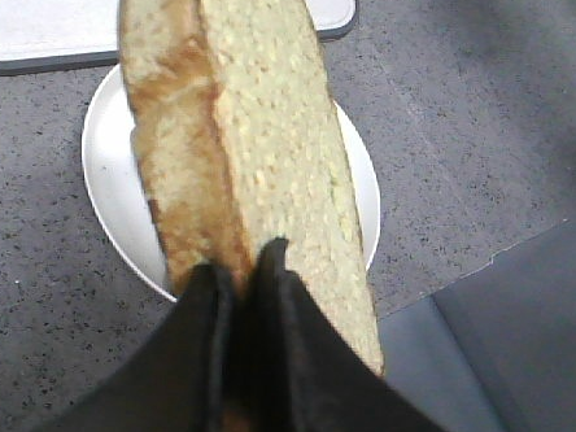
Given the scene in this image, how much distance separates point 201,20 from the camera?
0.388ft

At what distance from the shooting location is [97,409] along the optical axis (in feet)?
0.237

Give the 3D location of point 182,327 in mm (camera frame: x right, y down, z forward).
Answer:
(-16, 17, 97)

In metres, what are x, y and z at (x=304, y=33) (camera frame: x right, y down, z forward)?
(0.005, -0.051, 0.175)

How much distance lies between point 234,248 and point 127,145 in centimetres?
25.1

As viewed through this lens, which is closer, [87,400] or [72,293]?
[87,400]

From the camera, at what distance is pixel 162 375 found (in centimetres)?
8.2

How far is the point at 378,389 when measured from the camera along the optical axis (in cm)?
8.3

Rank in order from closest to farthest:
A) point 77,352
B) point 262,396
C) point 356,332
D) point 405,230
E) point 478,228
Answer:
1. point 262,396
2. point 356,332
3. point 77,352
4. point 405,230
5. point 478,228

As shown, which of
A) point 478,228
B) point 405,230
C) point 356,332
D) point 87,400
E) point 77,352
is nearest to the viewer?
point 87,400

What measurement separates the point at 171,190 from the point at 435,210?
35.1 cm

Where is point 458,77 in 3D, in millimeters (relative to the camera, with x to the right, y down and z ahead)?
(140, -115, 528)

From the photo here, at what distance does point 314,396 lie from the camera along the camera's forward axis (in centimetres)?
7.8

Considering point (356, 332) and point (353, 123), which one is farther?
point (353, 123)

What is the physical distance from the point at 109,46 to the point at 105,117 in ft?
0.182

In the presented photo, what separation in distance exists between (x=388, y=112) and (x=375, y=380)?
40.2 centimetres

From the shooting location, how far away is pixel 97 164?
0.332m

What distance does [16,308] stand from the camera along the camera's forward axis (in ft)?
0.966

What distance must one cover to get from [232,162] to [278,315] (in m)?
0.032

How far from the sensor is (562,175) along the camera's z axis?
0.534 metres

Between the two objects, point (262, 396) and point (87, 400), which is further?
point (262, 396)

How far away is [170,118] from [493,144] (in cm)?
43.2

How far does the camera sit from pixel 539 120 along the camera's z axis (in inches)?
21.79
